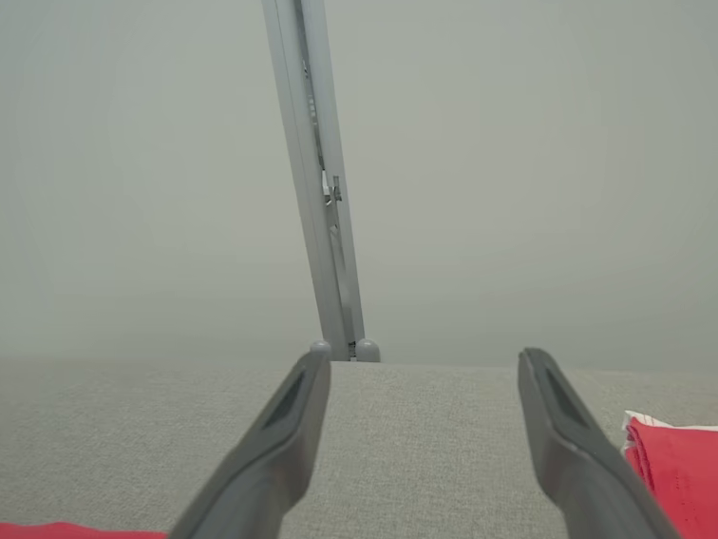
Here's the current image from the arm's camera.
Q1. From the camera's point of view, is the spot at pixel [38, 226] or the spot at pixel [138, 372] farther away?
A1. spot at pixel [38, 226]

Q2. How far does the camera sit from the spot at pixel [477, 498], in m? Digits only.
A2. 0.263

Q3. How far off is the spot at pixel [400, 264] from whoever took this picture, in m? Digits only.
A3. 0.698

